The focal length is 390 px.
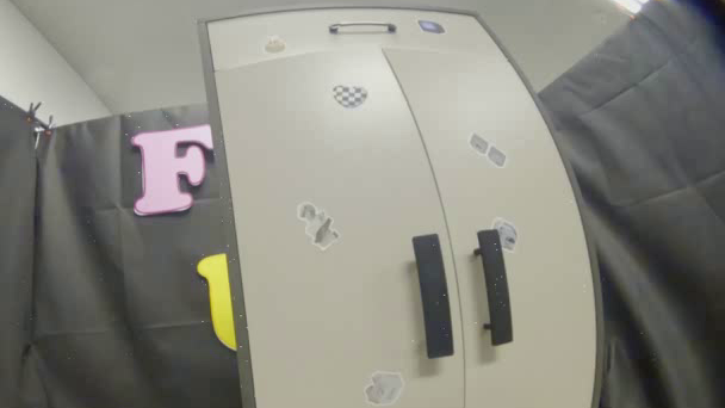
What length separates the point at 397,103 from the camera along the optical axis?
0.341 metres

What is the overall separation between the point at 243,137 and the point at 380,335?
211 millimetres

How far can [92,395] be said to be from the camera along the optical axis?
26.17 inches

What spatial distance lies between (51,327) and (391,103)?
3.293 feet

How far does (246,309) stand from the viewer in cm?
25.9

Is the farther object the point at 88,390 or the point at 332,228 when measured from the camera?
the point at 88,390

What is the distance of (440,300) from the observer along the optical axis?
26.7cm

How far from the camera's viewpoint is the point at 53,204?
80.1 centimetres

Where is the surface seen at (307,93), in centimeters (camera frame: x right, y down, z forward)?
(-4.2, -11.3, 33.4)

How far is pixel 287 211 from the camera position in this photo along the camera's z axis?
0.291m

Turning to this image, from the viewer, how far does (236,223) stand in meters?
0.281

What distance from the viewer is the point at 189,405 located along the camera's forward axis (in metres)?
0.745

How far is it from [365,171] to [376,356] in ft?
0.529

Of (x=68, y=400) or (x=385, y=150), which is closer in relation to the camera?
(x=385, y=150)

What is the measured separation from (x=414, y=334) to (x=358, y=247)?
0.086 metres

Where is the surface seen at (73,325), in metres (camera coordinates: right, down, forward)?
(-0.726, 0.340, 0.718)

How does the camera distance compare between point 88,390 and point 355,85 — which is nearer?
point 355,85

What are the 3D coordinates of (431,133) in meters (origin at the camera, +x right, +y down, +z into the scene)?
(0.064, -0.071, 0.334)

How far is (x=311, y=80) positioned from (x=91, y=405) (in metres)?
0.991

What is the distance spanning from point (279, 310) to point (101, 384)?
0.829 metres

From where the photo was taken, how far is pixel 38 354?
0.649 m
